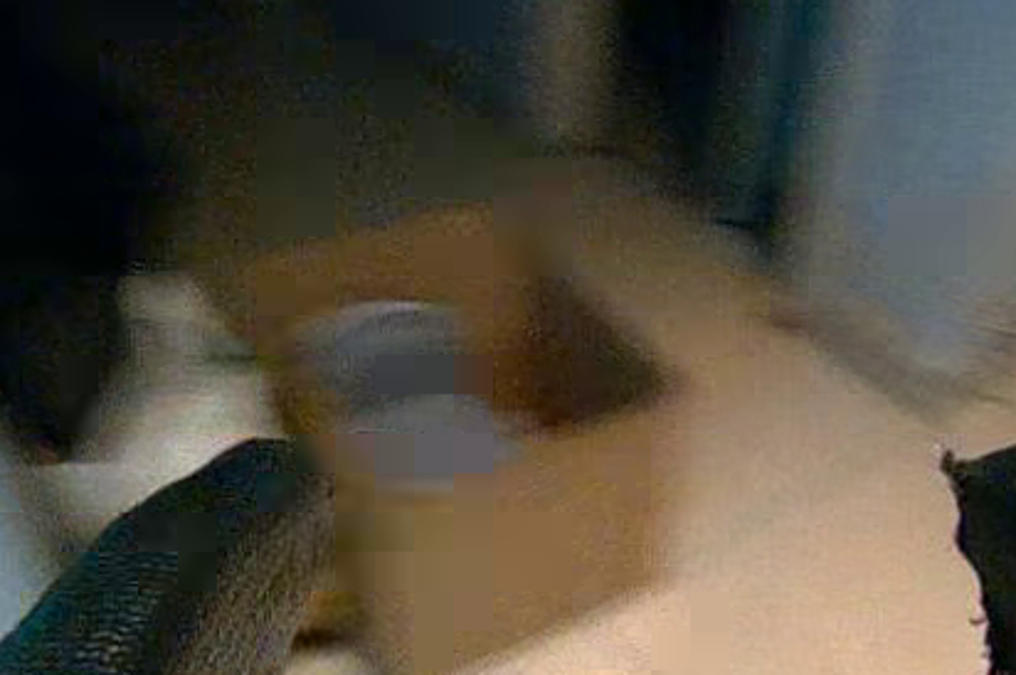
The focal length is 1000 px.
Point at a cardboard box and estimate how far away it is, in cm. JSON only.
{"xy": [432, 560], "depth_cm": 82.6}
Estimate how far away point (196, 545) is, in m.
0.07
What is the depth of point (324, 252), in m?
0.97
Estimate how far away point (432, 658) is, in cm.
88.8
